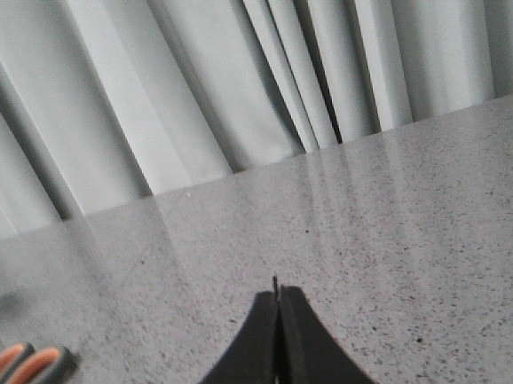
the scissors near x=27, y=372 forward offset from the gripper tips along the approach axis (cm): 15.0
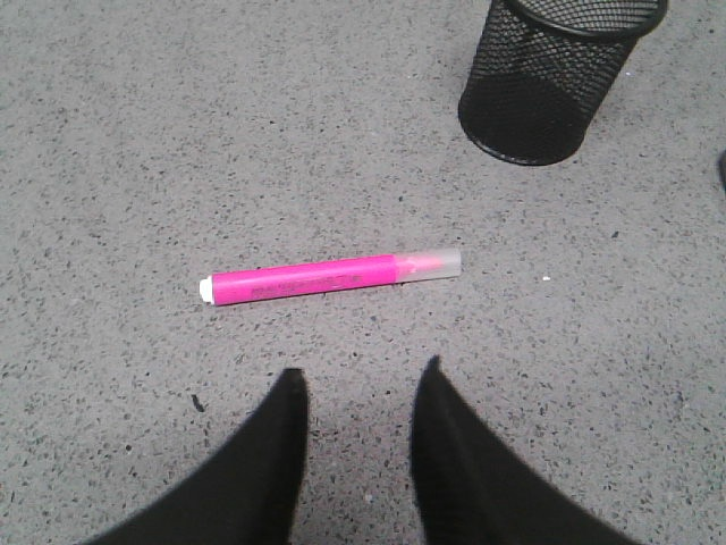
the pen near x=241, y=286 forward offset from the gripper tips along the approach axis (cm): 15.4
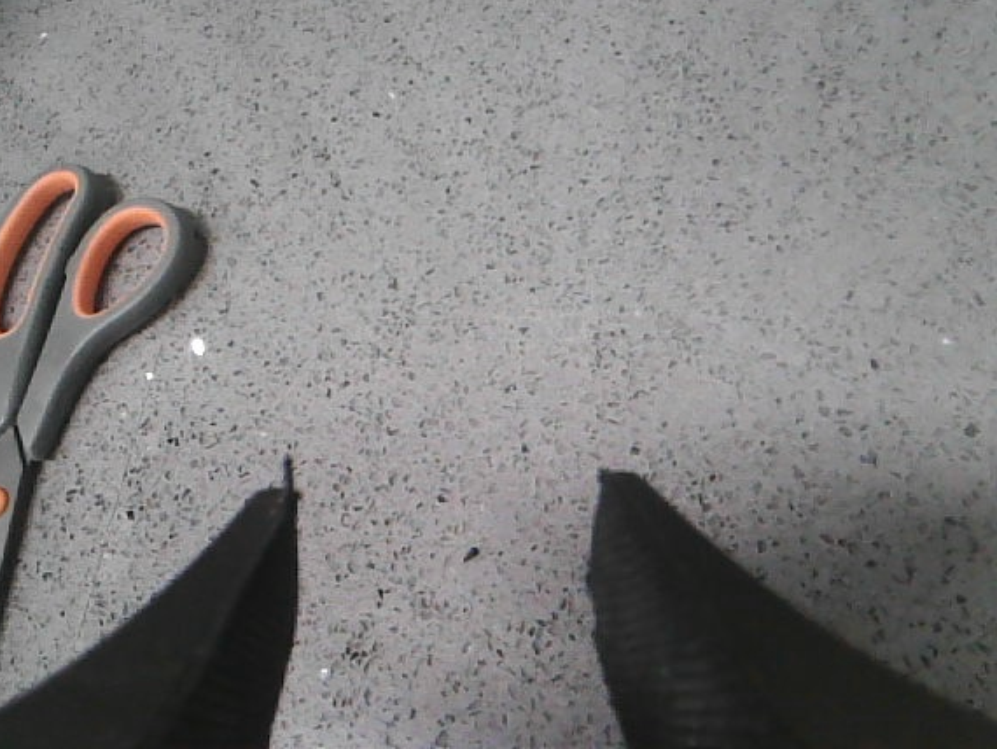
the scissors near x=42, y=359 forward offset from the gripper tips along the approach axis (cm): 15.9
